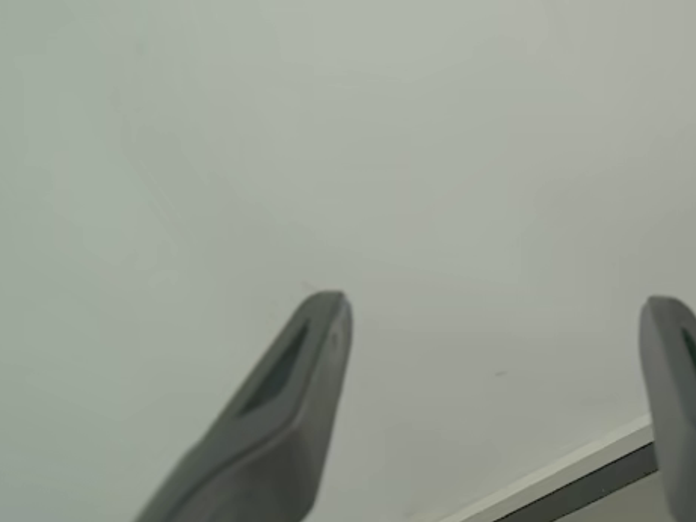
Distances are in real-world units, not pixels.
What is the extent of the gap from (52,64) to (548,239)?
416mm

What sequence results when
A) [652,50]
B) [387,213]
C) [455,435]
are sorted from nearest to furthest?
1. [652,50]
2. [387,213]
3. [455,435]

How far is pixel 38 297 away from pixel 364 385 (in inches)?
12.30

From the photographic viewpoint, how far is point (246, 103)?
605 mm

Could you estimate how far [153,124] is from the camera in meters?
0.63

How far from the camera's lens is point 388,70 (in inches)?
22.27

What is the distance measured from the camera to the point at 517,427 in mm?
724

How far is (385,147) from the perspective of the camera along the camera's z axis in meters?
0.60

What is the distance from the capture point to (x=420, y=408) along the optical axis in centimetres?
73.4

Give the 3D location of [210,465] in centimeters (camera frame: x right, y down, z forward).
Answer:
(-1.4, 2.2, 8.3)

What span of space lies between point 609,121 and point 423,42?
154mm

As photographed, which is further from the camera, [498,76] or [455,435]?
[455,435]

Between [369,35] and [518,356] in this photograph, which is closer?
[369,35]

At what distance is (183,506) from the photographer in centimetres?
7.9

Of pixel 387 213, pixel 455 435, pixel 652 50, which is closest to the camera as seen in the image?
pixel 652 50

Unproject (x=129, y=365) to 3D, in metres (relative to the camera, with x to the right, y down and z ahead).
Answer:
(-0.211, 0.104, 0.777)

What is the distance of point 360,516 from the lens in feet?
2.73

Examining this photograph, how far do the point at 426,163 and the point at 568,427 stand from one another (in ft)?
1.03

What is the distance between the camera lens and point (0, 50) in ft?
2.06

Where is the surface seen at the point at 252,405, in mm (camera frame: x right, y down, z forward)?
(-11, 17, 92)

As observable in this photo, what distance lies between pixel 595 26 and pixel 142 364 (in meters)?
0.53

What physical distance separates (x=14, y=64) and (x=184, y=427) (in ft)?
1.24

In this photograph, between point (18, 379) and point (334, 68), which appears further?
point (18, 379)
